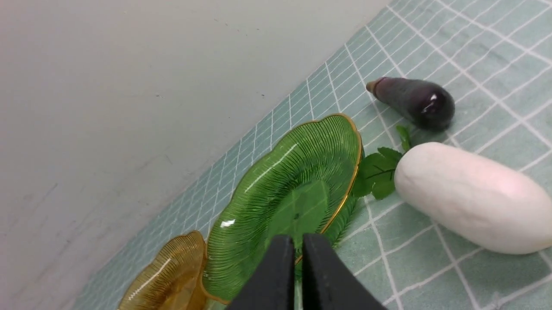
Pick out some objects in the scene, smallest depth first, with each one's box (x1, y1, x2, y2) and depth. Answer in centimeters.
1. white oval object: [394, 142, 552, 254]; 22.7 cm
2. dark purple eggplant: [366, 77, 455, 131]; 35.3 cm
3. green leaf: [351, 170, 371, 198]; 37.6 cm
4. green leaf: [372, 180, 395, 200]; 37.8 cm
5. green leaf: [359, 153, 397, 175]; 38.0 cm
6. green leaf: [378, 147, 403, 164]; 38.9 cm
7. green leaf: [396, 125, 411, 153]; 41.3 cm
8. green leaf: [265, 180, 329, 248]; 47.2 cm
9. green oval plate: [201, 114, 363, 304]; 51.2 cm
10. brown plate: [118, 230, 207, 310]; 60.2 cm

